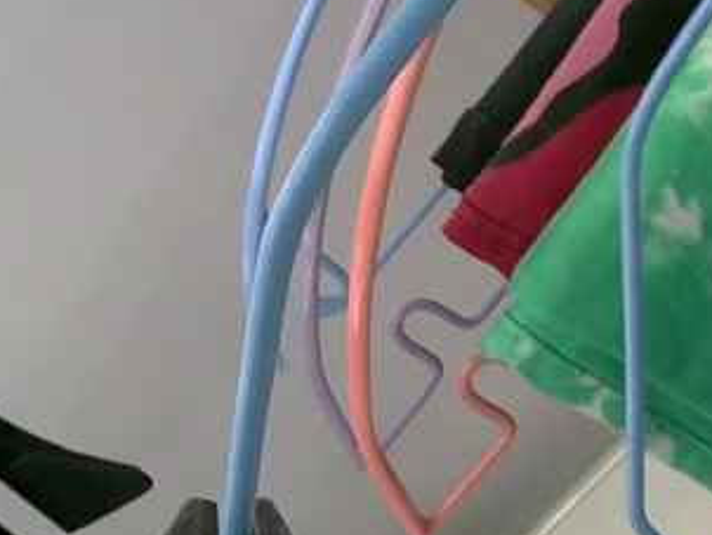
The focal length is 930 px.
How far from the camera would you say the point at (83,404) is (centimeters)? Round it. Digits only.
77
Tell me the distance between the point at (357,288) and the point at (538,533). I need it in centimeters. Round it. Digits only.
64
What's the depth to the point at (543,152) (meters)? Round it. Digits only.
0.35
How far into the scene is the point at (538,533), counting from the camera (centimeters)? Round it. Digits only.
87
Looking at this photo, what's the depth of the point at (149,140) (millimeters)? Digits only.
693
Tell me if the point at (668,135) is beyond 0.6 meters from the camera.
no
